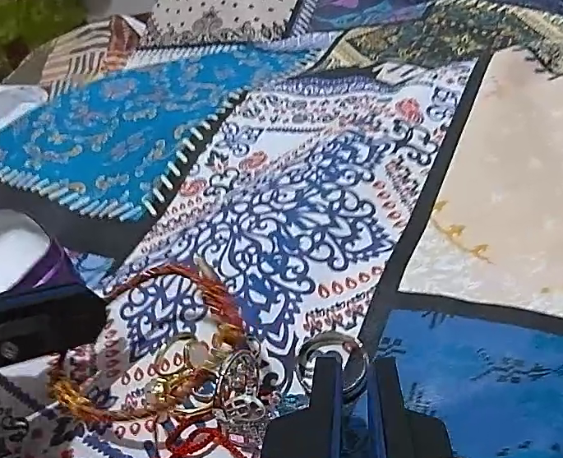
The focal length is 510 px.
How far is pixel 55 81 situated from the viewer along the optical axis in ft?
3.24

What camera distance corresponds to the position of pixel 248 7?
57.7 centimetres

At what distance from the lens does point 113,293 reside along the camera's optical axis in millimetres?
196

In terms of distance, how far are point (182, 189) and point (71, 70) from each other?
90.1cm

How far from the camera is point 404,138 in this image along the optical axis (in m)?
0.22

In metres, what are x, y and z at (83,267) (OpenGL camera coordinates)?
(-0.113, -0.021, -0.272)

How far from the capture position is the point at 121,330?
183mm

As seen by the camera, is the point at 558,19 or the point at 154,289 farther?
the point at 558,19

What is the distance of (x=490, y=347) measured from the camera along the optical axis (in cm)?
13.8

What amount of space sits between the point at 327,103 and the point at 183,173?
100mm

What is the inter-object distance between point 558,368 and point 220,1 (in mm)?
591

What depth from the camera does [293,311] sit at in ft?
0.54

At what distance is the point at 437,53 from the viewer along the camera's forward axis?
0.38 metres

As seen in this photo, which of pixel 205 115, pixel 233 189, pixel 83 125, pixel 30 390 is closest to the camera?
pixel 30 390

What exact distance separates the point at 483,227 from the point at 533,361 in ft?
0.22

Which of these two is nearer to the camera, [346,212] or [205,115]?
[346,212]

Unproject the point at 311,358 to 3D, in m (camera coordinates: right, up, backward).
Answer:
(0.009, -0.039, -0.149)

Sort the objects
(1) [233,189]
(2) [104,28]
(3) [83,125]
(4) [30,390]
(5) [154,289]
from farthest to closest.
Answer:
(2) [104,28]
(3) [83,125]
(1) [233,189]
(5) [154,289]
(4) [30,390]

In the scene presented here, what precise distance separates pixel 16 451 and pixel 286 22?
546 millimetres

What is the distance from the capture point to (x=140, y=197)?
30.5cm

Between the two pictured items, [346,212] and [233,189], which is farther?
[233,189]

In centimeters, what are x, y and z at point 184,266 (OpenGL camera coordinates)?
(-3.7, -1.4, -19.0)

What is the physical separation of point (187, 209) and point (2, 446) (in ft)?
0.57
